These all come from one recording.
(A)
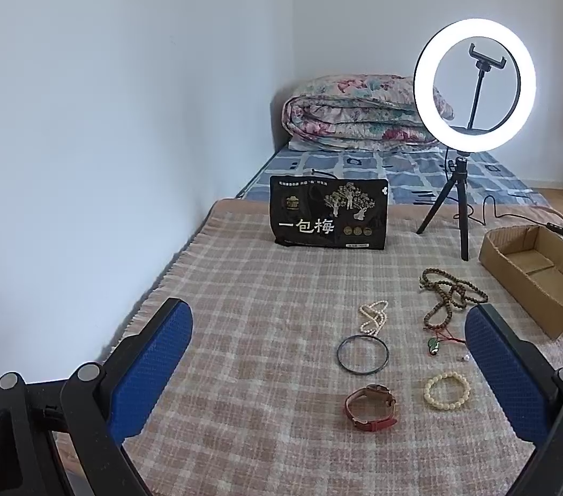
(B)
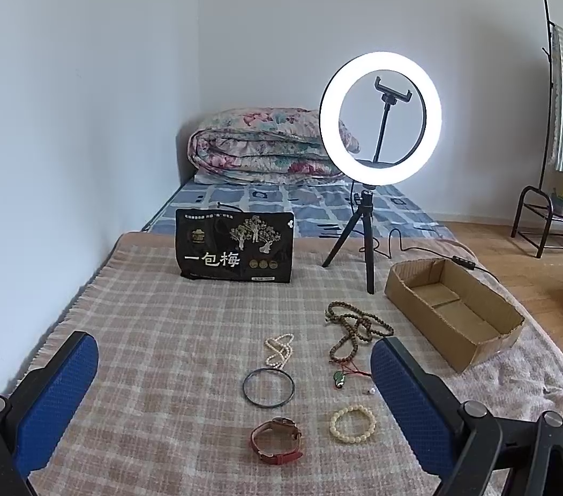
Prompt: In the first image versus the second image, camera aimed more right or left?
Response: left

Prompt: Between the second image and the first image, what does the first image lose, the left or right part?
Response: right

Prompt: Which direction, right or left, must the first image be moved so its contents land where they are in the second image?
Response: left

